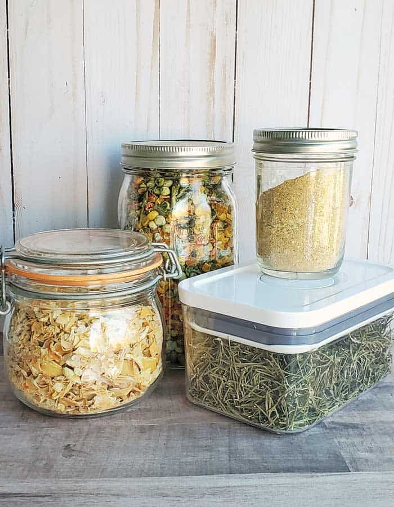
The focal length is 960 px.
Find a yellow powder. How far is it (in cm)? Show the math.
Pixel: (303, 221)
Edges: (273, 268), (337, 169)
Size in pixels = √((337 − 273)² + (268 − 169)²) = 118 px
Physical size ≈ 8.5 cm
Distance from the camera = focal length × physical size ÷ size in pixels = 960 × 8.5 ÷ 118 = 69.2 cm
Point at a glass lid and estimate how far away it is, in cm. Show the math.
Pixel: (83, 257)
Edges: (5, 259), (160, 253)
Size in pixels = √((160 − 5)² + (259 − 253)²) = 155 px
Physical size ≈ 10.5 cm
Distance from the camera = focal length × physical size ÷ size in pixels = 960 × 10.5 ÷ 155 = 65.0 cm
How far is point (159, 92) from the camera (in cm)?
78.4
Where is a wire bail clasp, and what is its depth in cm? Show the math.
Pixel: (169, 262)
Edges: (160, 243), (177, 279)
Size in pixels = √((177 − 160)² + (279 − 243)²) = 40 px
Physical size ≈ 3.0 cm
Distance from the camera = focal length × physical size ÷ size in pixels = 960 × 3.0 ÷ 40 = 72.0 cm
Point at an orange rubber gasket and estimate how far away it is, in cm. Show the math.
Pixel: (84, 278)
Edges: (5, 272), (161, 264)
Size in pixels = √((161 − 5)² + (272 − 264)²) = 156 px
Physical size ≈ 10.3 cm
Distance from the camera = focal length × physical size ÷ size in pixels = 960 × 10.3 ÷ 156 = 63.4 cm
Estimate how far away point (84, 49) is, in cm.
77.3
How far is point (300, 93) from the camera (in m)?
0.80
